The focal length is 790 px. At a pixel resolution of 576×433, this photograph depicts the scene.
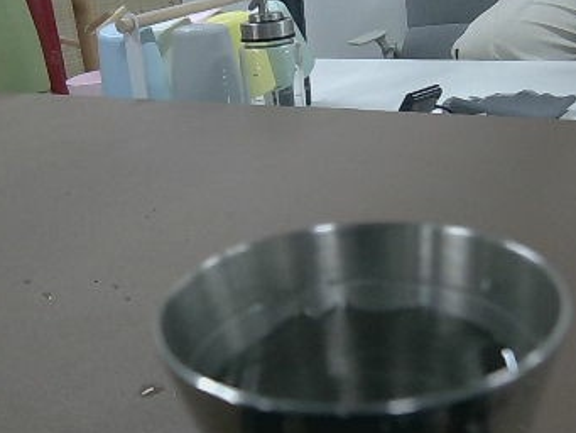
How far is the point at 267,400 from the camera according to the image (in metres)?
0.101

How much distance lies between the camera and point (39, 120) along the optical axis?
71.1cm

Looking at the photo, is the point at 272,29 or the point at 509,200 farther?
the point at 272,29

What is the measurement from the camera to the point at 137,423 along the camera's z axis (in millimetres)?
269

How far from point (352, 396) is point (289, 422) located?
0.017 metres

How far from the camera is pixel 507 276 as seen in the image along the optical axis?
3.99 inches

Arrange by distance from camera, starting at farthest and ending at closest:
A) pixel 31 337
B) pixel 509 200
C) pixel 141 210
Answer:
pixel 141 210
pixel 509 200
pixel 31 337

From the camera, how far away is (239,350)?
0.106 m

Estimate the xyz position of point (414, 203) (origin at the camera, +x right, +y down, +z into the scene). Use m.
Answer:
(0.070, -0.007, 0.431)

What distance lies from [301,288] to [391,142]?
1.440ft

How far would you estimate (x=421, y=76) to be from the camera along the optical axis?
1199 mm

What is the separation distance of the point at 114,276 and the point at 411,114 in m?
0.305

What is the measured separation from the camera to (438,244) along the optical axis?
10.6 centimetres

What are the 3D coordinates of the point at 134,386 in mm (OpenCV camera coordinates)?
(-56, 62, 292)

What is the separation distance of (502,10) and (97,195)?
1.033m

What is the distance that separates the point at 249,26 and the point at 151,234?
0.354 m

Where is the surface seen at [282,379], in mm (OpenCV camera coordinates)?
(-1, 23, 110)

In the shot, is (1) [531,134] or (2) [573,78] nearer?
(1) [531,134]

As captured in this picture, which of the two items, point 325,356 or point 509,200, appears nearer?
point 325,356

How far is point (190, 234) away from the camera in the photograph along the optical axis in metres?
0.423

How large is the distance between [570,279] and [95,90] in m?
0.671

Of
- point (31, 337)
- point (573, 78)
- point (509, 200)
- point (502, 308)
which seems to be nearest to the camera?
point (502, 308)

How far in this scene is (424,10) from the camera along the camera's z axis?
2379mm
